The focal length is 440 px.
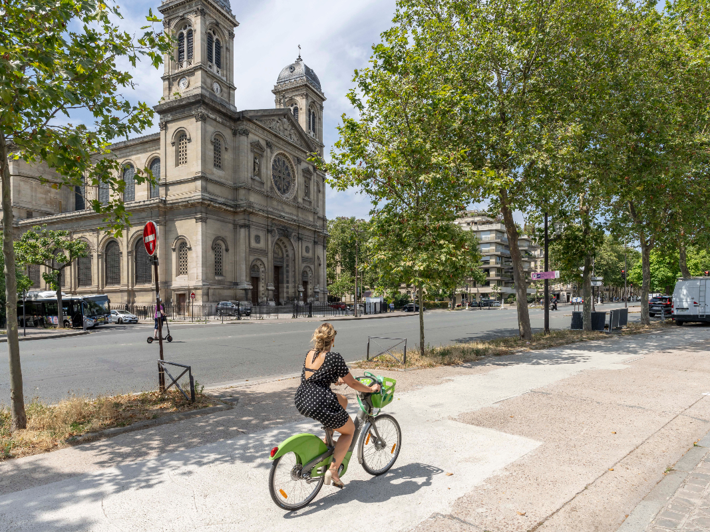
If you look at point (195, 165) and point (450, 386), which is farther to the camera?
point (195, 165)

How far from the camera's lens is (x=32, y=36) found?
5944 mm

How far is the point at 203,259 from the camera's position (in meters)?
42.9

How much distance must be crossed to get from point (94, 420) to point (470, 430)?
5.11 meters

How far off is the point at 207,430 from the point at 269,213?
45158 mm

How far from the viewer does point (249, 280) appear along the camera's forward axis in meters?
47.1

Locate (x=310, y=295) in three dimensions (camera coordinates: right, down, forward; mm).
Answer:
(-5832, 3870, 57608)

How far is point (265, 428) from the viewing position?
5.87m

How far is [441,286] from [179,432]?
776 centimetres

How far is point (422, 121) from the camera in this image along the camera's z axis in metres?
12.5

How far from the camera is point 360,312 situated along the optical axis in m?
51.4

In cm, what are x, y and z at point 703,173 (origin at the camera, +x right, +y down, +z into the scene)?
(1528, -405, 1928)

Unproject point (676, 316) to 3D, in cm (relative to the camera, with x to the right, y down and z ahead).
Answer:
(1715, 271, 2343)

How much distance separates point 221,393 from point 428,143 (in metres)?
7.94

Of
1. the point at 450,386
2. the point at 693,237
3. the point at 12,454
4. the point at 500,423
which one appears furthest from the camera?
the point at 693,237

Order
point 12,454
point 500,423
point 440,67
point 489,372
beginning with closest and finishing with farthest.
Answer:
point 12,454
point 500,423
point 489,372
point 440,67

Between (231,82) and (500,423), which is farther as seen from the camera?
(231,82)

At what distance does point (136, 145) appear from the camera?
52.2m

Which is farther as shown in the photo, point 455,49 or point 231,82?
point 231,82

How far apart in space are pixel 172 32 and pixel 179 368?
149ft

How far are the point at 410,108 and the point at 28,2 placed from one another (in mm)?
8886

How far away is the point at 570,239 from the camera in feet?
59.5

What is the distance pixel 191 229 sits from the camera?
44.0 metres
